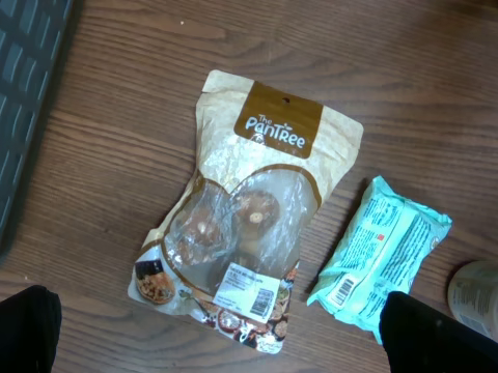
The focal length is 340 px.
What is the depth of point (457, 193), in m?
0.315
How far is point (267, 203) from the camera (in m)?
0.285
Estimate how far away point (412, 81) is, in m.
0.322
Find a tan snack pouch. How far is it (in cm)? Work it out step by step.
Position in the image: (214, 269)
Opposite edges: (201, 322), (290, 94)
Span in pixels = sqrt((290 - 201)^2 + (322 - 94)^2) = 245 px
True span ≈ 21.9 cm
Depth = focal length * true span / span in pixels = 340 * 21.9 / 245 = 30.4 cm
